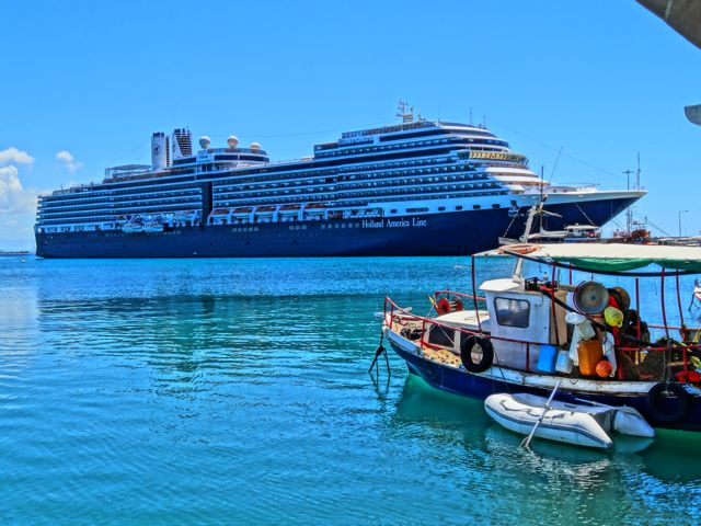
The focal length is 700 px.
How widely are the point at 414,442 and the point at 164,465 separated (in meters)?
4.66

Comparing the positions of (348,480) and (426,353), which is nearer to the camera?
(348,480)

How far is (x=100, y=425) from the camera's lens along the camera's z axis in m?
14.6

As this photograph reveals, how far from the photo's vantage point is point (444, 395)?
1667cm

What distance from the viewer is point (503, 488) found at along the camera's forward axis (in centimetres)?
1110

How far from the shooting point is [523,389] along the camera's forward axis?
1436 cm

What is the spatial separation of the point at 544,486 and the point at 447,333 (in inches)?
256

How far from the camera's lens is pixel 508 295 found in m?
15.1

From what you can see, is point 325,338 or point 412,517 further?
point 325,338

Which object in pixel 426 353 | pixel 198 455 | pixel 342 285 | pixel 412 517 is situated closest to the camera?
pixel 412 517

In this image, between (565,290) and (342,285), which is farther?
(342,285)

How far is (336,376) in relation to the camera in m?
18.9

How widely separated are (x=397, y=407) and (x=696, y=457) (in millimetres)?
6206

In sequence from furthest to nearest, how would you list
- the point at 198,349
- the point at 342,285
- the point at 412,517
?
the point at 342,285
the point at 198,349
the point at 412,517

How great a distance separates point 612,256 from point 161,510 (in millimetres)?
9444

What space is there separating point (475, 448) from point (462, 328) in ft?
14.5

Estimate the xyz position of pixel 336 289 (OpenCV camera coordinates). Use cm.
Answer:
(-89, 175, 4547)

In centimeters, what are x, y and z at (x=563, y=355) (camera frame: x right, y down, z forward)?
(434, 188, 1421)

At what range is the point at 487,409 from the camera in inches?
562

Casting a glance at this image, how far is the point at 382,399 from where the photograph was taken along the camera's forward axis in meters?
16.6

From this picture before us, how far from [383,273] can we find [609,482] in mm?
48931

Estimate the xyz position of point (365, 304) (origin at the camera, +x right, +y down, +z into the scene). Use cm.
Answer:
(77, 215, 3653)

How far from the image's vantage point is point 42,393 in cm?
1778
